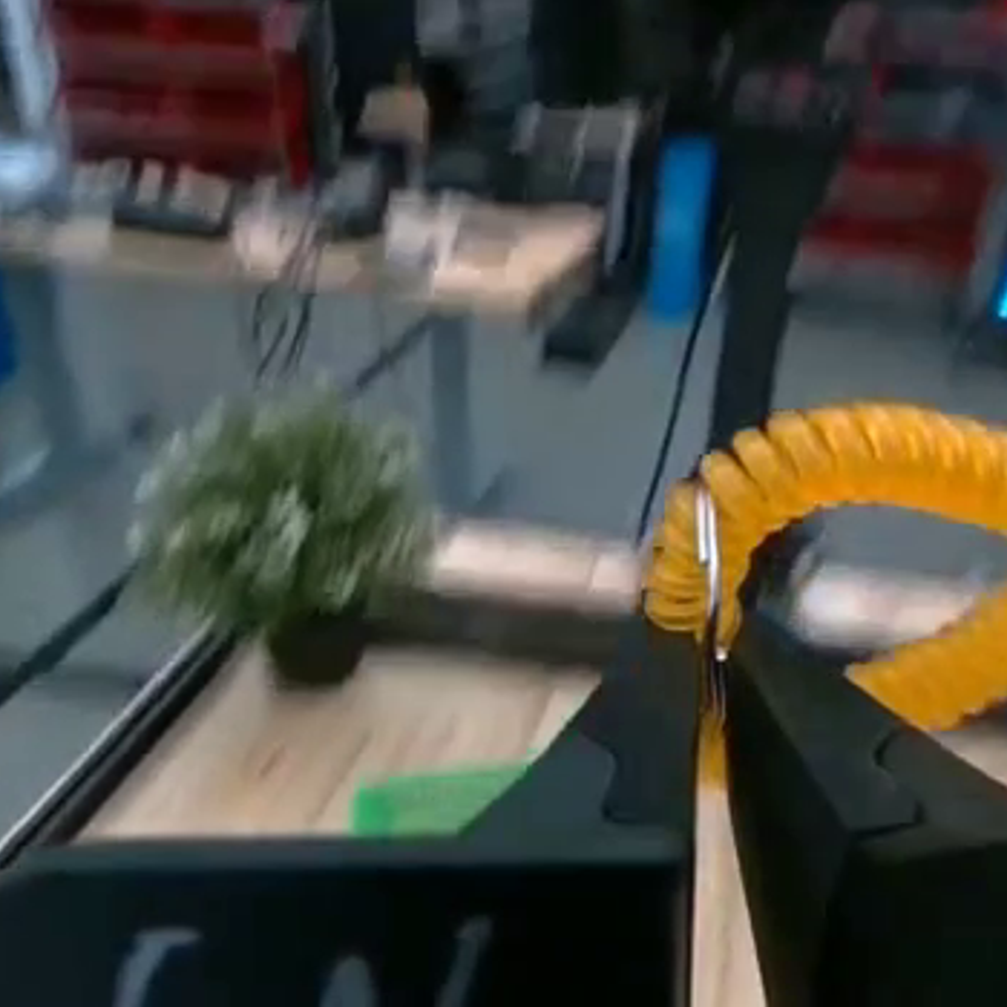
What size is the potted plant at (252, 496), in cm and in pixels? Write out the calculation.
True size ≈ 16.3 cm
Endpoints: (171, 443), (387, 585)
Apparent size = sqrt((387 - 171)^2 + (585 - 443)^2) = 258 px
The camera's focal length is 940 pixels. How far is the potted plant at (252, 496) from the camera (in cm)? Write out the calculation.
Depth = focal length * true size / apparent size = 940 * 16.3 / 258 = 59.4 cm
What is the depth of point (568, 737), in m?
0.073
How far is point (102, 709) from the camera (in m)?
1.835
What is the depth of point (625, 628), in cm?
75.3
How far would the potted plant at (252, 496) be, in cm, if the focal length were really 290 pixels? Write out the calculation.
Depth = focal length * true size / apparent size = 290 * 16.3 / 258 = 18.3 cm
